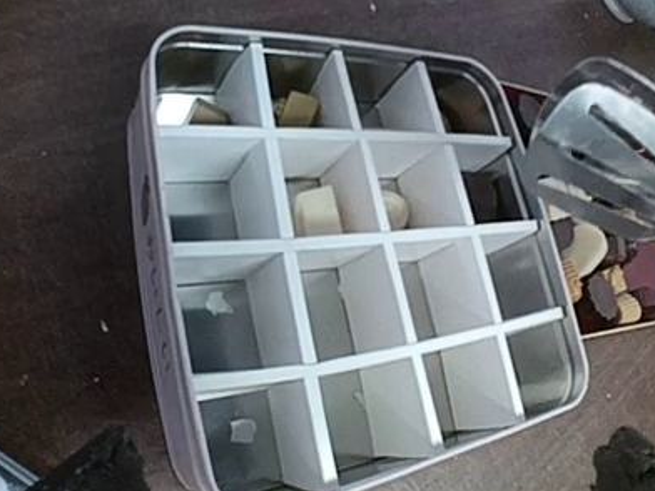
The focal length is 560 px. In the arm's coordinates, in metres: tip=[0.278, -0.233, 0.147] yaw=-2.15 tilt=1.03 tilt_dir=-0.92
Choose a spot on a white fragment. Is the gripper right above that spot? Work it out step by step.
White fragment: pixel (244, 430)
Spot straight below the gripper: (206, 457)
Offset right in the picture ≈ 0.015 m
Offset up in the picture ≈ 0.012 m
Picture right, in the arm's axes = (cos(yaw), sin(yaw)) = (cos(-2.15), sin(-2.15)) = (-0.547, -0.837)
Picture up, in the arm's axes = (-sin(yaw), cos(yaw)) = (0.837, -0.547)
Move = offset right * picture right + offset up * picture up = 0.015 * (-0.547, -0.837) + 0.012 * (0.837, -0.547) = (0.002, -0.019) m
Target = tip + move = (0.278, -0.233) + (0.002, -0.019) = (0.280, -0.252) m
Distance to move = sqrt(0.002^2 + (-0.019)^2) = 0.019 m
Lined up (within 0.02 m)? 0.019 < 0.02, so yes
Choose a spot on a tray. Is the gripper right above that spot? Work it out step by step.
Tray: pixel (326, 366)
Spot straight below the gripper: (206, 457)
Offset right in the picture ≈ 0.029 m
Offset up in the picture ≈ 0.034 m
Picture right, in the arm's axes = (cos(yaw), sin(yaw)) = (cos(-2.15), sin(-2.15)) = (-0.547, -0.837)
Picture up, in the arm's axes = (-sin(yaw), cos(yaw)) = (0.837, -0.547)
Move = offset right * picture right + offset up * picture up = 0.029 * (-0.547, -0.837) + 0.034 * (0.837, -0.547) = (0.013, -0.043) m
Target = tip + move = (0.278, -0.233) + (0.013, -0.043) = (0.291, -0.276) m
Distance to move = sqrt(0.013^2 + (-0.043)^2) = 0.045 m
Lined up (within 0.02 m)? 0.045 >= 0.02, so no
